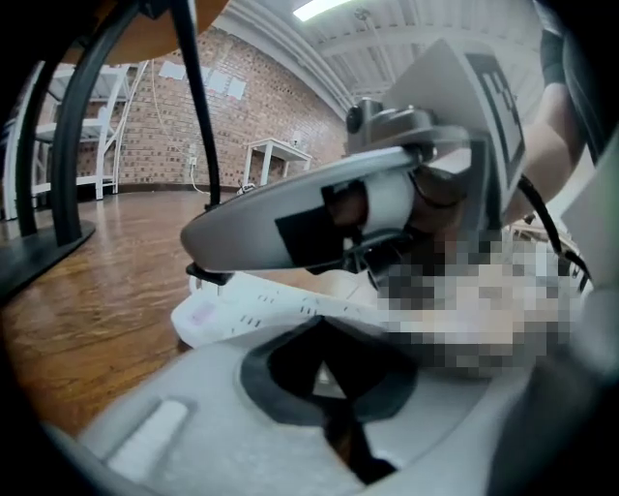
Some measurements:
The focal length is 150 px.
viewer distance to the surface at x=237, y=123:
134 cm
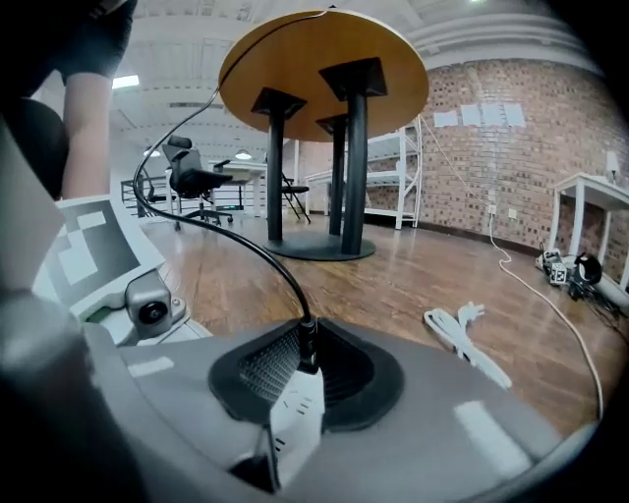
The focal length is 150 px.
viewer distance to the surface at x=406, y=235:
103 cm
